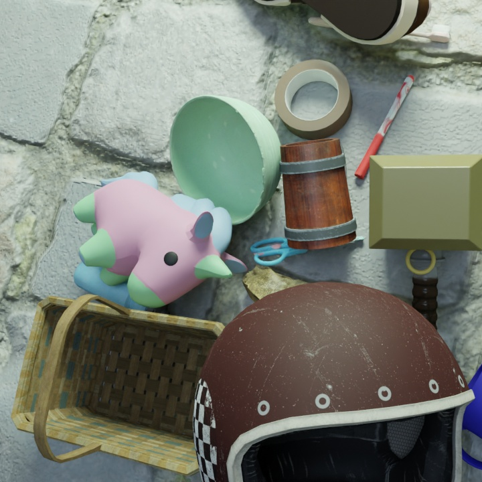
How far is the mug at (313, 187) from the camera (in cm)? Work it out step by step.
Edges: (311, 140), (322, 248)
Actual size across the line of sight: about 12.4 cm
Apparent size = sqrt((322 - 311)^2 + (248 - 140)^2) = 109 px
Focal length: about 610 px
Distance = focal length * actual size / apparent size = 610 * 12.4 / 109 = 69.4 cm
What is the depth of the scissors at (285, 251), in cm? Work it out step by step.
Edges: (255, 263), (362, 236)
Actual size across the line of sight: about 13.0 cm
Apparent size = sqrt((362 - 255)^2 + (263 - 236)^2) = 110 px
Distance = focal length * actual size / apparent size = 610 * 13.0 / 110 = 72.1 cm
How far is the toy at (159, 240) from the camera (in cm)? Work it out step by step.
Edges: (76, 270), (245, 270)
Actual size across the line of sight: about 19.8 cm
Apparent size = 245 - 76 = 169 px
Distance = focal length * actual size / apparent size = 610 * 19.8 / 169 = 71.5 cm
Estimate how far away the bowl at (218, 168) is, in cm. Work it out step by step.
Edges: (233, 98), (233, 224)
Actual size across the line of sight: about 14.9 cm
Apparent size = 224 - 98 = 126 px
Distance = focal length * actual size / apparent size = 610 * 14.9 / 126 = 72.1 cm
